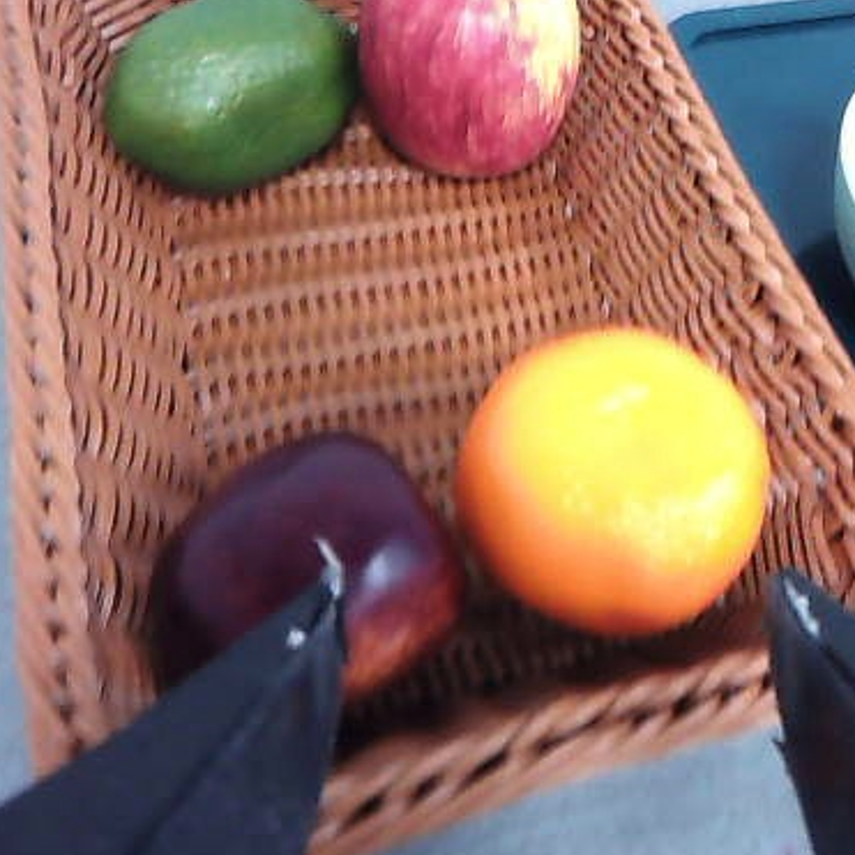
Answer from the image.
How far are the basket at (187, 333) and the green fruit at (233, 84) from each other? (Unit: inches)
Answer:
Approximately 2.9in
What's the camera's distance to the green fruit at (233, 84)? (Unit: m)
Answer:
Approximately 0.305m
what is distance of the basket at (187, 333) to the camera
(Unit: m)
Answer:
Approximately 0.310m
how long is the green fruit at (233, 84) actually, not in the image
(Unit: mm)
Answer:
Approximately 78mm
